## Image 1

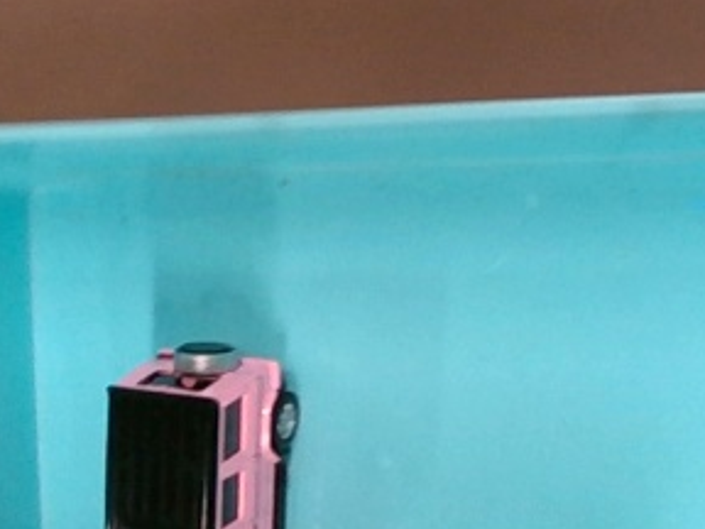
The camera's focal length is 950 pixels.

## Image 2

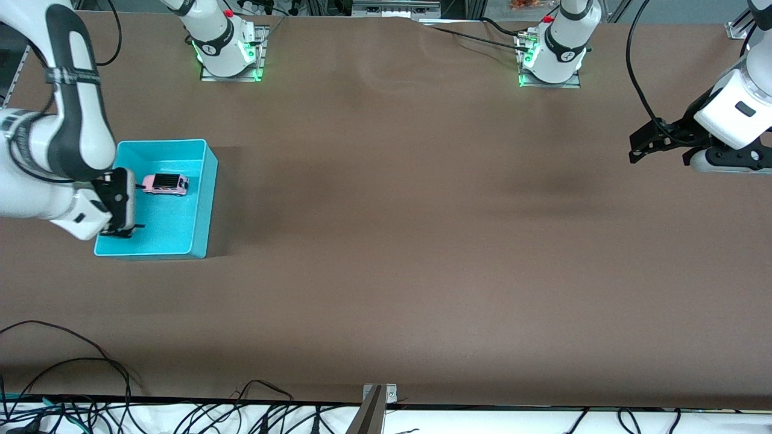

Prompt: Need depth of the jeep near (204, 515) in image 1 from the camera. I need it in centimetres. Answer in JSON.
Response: {"value_cm": 31.3}

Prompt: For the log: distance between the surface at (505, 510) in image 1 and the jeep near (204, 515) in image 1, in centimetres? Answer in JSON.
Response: {"value_cm": 10.6}

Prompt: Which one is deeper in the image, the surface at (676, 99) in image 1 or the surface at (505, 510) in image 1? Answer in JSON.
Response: {"value": "surface at (505, 510) in image 1"}

